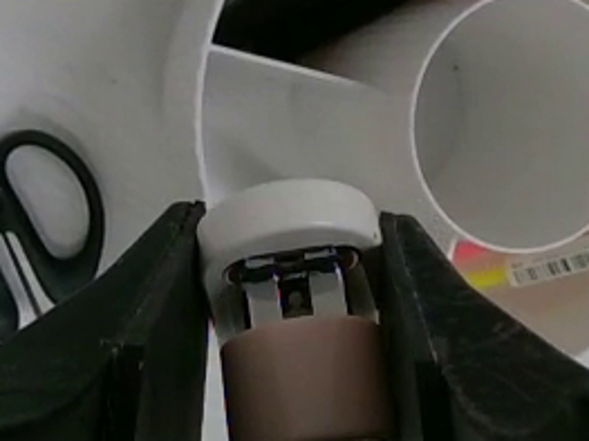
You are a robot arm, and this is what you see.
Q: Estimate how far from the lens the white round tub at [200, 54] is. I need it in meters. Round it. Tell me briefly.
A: It's roughly 0.20 meters from the lens.
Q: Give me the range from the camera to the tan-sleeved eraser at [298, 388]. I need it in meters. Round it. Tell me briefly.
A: That's 0.11 meters.
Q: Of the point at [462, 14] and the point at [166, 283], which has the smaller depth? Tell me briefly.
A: The point at [166, 283] is closer to the camera.
